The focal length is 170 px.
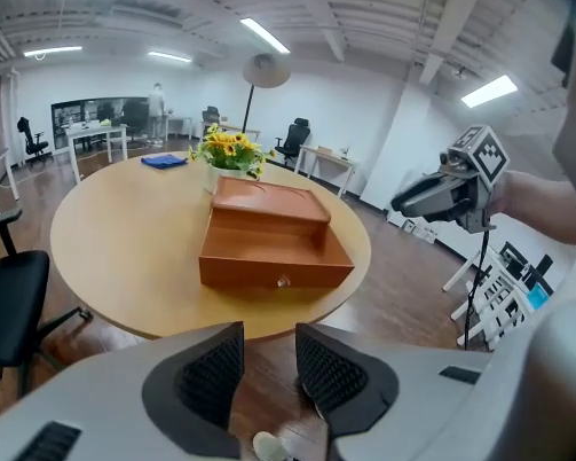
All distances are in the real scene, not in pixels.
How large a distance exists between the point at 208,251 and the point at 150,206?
0.207m

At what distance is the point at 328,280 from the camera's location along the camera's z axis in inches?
10.59

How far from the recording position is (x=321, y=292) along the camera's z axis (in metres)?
0.269

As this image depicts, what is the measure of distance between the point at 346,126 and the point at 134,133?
4770mm

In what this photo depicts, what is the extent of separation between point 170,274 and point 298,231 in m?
0.241

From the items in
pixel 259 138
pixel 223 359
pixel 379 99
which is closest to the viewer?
pixel 223 359

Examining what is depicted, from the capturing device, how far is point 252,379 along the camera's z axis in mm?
640

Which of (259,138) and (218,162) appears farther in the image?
(259,138)

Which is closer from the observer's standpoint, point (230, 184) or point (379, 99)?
point (230, 184)

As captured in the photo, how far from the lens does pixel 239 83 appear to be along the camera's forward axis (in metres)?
3.398

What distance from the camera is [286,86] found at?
3.152 meters

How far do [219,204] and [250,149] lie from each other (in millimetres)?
229

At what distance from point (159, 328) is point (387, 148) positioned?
12.442ft

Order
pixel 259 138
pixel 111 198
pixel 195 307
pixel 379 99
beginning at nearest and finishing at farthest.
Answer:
pixel 195 307, pixel 111 198, pixel 379 99, pixel 259 138

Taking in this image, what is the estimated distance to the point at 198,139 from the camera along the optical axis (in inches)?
175.19

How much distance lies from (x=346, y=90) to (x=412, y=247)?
3141 mm

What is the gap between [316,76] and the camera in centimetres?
288.6

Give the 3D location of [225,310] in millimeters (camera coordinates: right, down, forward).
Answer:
(-78, 101, 197)

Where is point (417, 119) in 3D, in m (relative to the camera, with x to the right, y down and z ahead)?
(2.368, -1.983, 2.468)

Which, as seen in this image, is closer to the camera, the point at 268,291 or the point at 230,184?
the point at 268,291

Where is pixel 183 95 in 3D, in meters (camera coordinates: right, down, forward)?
(-3.052, -4.126, 3.923)

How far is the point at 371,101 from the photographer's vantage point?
275.1 cm

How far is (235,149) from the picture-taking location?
0.402m
